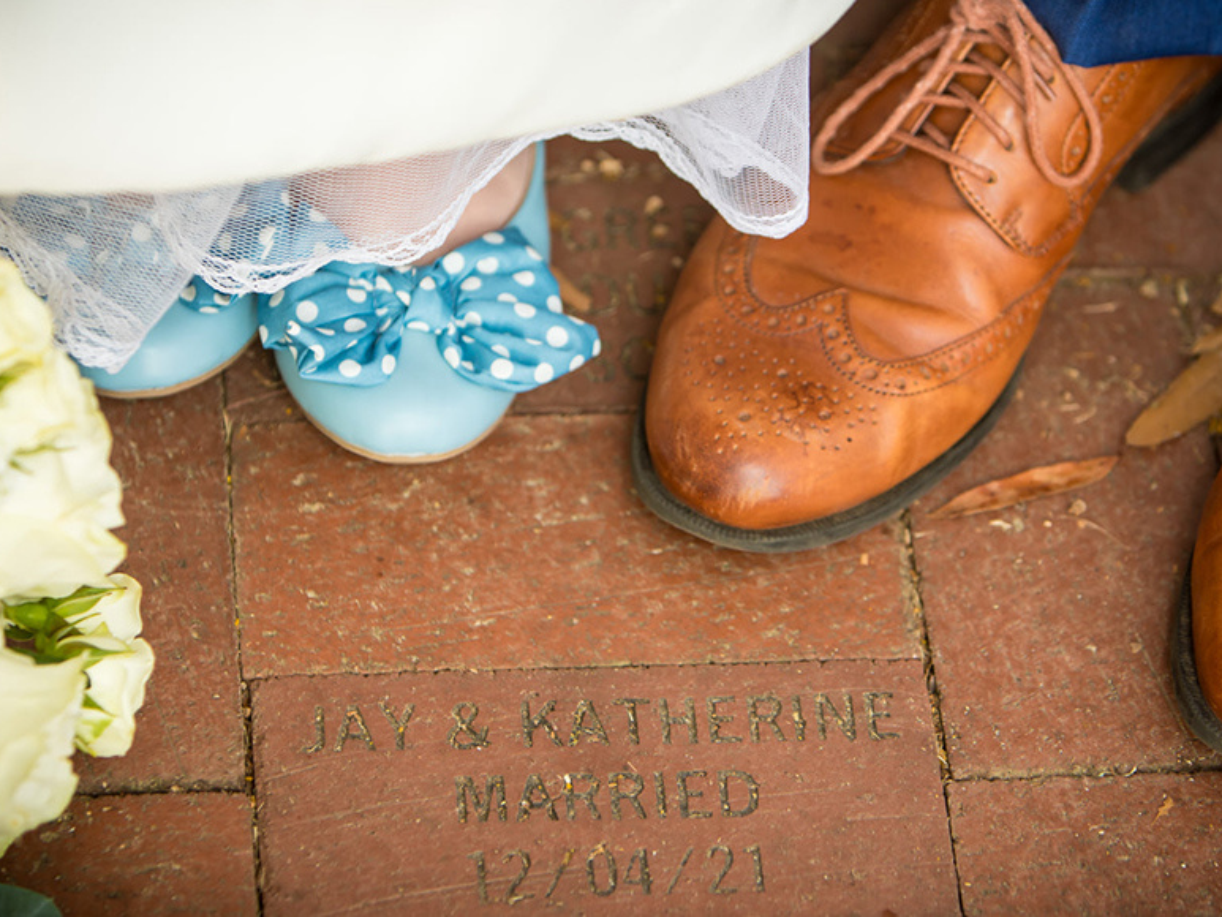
the polka dot bow at <433, 301> camera depth = 41.0 centimetres
bigger (the red brick at <525, 566> or the polka dot bow at <433, 301>) = The red brick
the shoe sole at <930, 476> z-depth = 43.1 centimetres
